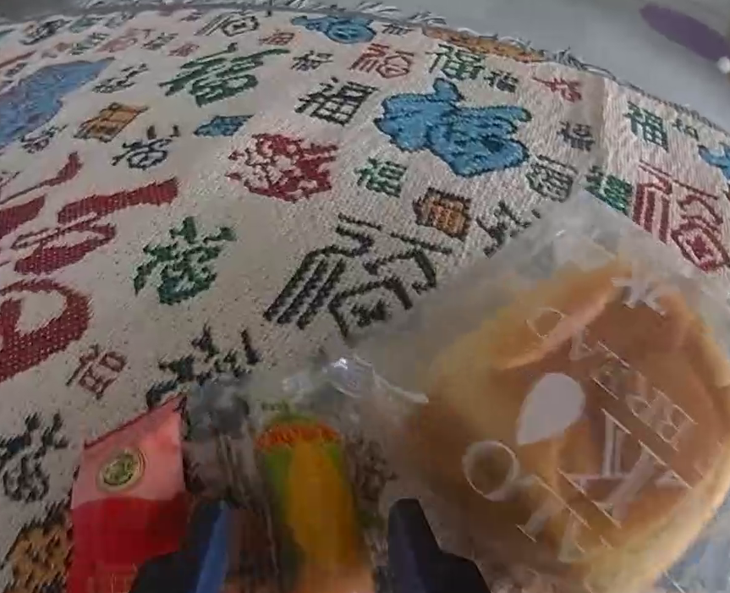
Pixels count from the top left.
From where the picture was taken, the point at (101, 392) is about 0.151 m away.
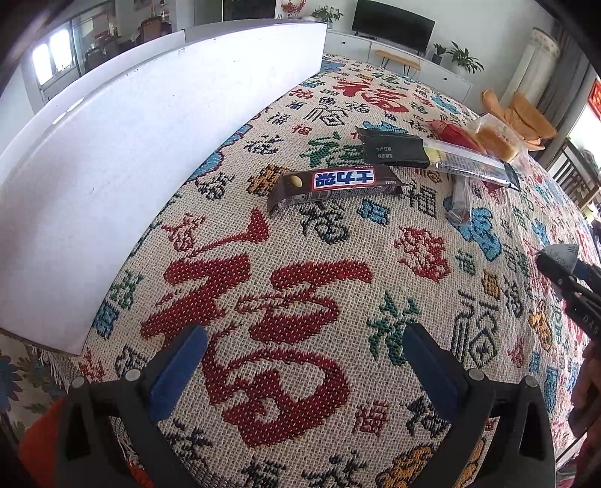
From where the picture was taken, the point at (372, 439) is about 0.089 m away.
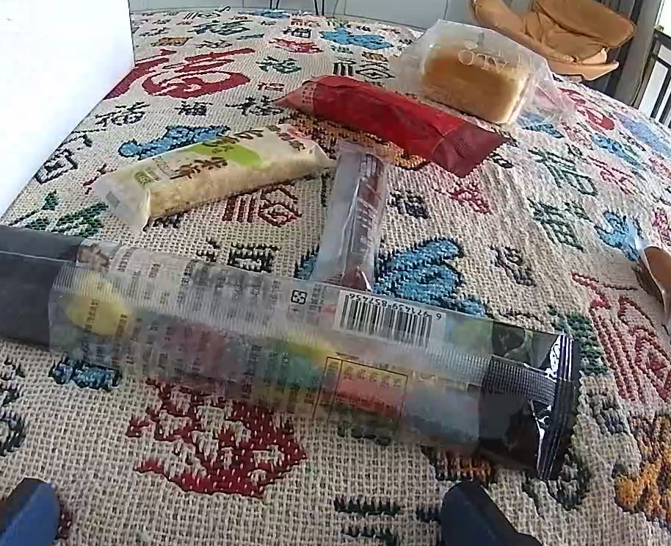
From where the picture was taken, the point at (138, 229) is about 0.166 m away.
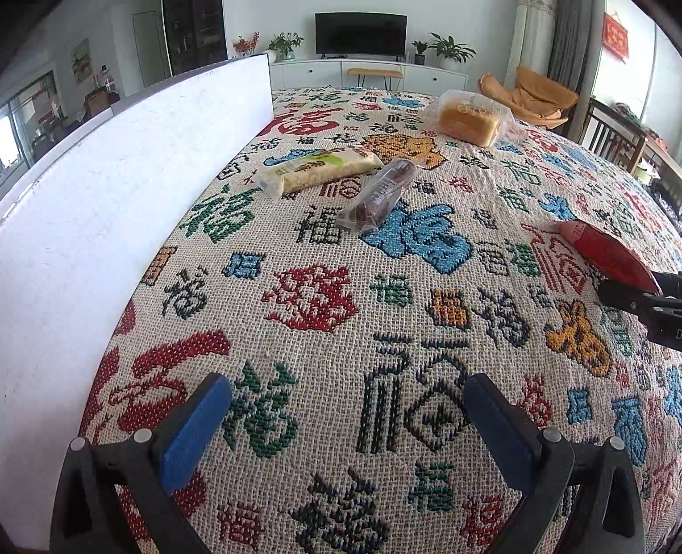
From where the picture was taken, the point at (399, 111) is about 0.352 m away.
